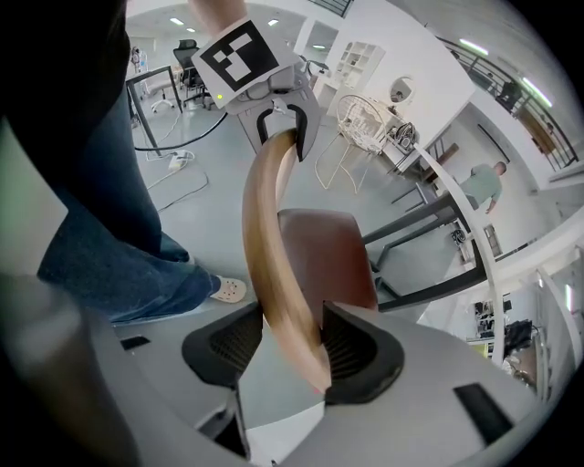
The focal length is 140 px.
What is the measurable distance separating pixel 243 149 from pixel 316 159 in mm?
735

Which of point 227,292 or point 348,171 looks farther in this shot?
point 348,171

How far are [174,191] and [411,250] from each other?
2.161 metres

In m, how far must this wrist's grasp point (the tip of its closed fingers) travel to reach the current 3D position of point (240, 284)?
0.672

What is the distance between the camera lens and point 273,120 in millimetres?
1466

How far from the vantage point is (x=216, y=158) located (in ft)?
3.084

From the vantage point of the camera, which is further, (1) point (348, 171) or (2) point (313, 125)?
(1) point (348, 171)

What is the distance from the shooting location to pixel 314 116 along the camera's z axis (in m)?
0.144

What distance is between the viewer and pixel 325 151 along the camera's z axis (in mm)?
1451

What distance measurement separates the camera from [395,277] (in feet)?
3.219

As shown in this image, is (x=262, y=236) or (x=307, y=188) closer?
(x=262, y=236)

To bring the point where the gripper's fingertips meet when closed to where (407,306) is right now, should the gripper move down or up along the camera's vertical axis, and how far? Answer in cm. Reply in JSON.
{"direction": "down", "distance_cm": 28.2}

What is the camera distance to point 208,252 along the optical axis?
0.704m

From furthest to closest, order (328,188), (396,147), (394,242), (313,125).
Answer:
(396,147) → (328,188) → (394,242) → (313,125)

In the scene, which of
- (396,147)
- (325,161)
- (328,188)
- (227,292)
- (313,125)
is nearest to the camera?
(313,125)

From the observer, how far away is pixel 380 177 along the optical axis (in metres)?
1.623

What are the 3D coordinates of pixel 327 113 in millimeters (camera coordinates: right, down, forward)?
(691, -2515, 2263)

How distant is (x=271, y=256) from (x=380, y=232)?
77.7cm

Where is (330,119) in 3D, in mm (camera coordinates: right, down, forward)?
(696, -2161, 2098)

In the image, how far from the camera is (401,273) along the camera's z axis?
1.023 metres

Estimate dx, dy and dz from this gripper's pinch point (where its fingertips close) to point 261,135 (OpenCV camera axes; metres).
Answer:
(-0.039, -0.192, 0.059)

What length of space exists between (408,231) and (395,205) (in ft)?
1.141

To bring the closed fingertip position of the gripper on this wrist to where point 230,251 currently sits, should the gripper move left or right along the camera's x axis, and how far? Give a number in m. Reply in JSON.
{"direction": "left", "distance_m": 0.358}

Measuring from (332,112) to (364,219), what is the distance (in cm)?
262.7

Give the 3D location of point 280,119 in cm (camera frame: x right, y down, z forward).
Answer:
(-18.3, -158.2, 154.8)

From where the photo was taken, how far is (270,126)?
1380mm

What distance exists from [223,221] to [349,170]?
4.631 ft
